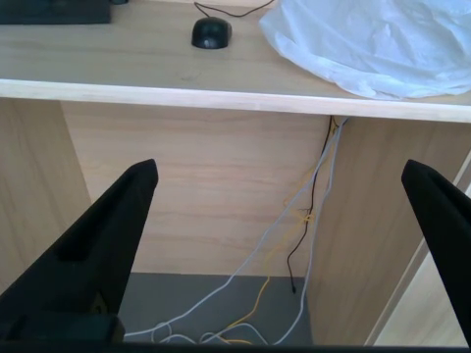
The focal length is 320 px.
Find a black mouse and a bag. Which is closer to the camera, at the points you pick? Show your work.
Black mouse: at (211, 33), depth ≈ 43.3 cm
Bag: at (416, 44), depth ≈ 28.0 cm
Comparison: 28.0 < 43.3
Closer: bag
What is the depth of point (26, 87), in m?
0.30
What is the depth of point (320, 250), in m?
0.99
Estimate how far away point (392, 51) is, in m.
0.29
